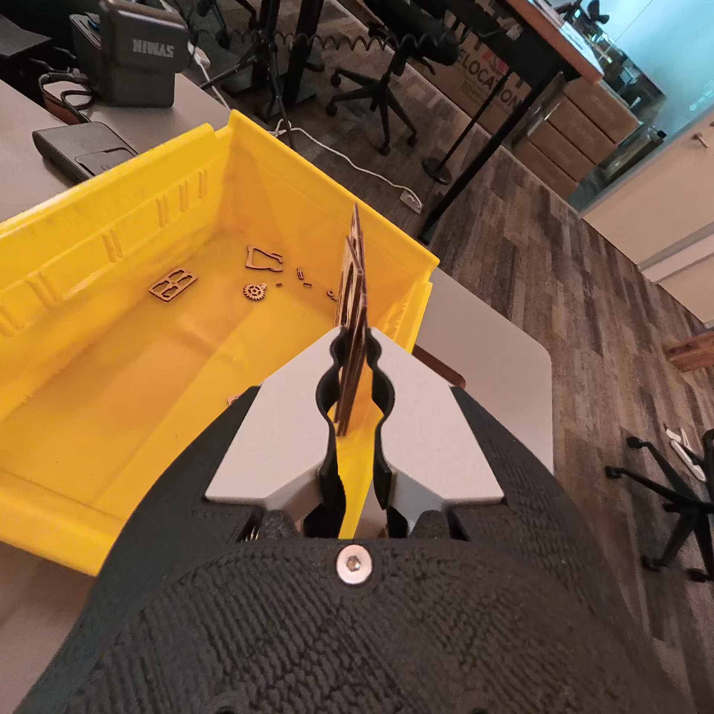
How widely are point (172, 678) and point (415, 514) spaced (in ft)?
0.162

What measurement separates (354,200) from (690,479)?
9.264 ft

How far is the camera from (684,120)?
249.4 cm

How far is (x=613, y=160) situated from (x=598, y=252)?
957 mm

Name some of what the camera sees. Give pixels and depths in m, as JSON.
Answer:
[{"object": "slotted plate", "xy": [172, 283], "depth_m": 0.258}, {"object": "gear", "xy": [254, 290], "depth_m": 0.295}, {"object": "yellow bin", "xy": [116, 231], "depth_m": 0.191}, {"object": "thin brown wooden model assembly", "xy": [353, 278], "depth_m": 0.151}]

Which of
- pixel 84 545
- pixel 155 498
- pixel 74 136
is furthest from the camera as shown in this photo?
pixel 74 136

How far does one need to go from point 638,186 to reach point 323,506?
13.632ft

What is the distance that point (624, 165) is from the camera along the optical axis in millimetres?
2921

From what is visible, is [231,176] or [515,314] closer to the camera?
[231,176]

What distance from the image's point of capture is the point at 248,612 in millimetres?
45

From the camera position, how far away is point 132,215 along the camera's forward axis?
0.196 metres

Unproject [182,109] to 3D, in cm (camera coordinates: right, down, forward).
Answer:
(-20.8, -29.5, 35.8)

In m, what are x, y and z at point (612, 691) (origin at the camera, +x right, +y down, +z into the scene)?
(0.032, 0.043, 0.038)

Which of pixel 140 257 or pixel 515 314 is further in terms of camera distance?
pixel 515 314

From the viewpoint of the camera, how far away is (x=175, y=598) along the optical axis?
4.6cm

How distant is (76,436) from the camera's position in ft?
0.637

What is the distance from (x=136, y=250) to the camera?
0.215 m

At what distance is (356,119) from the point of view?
1.972m
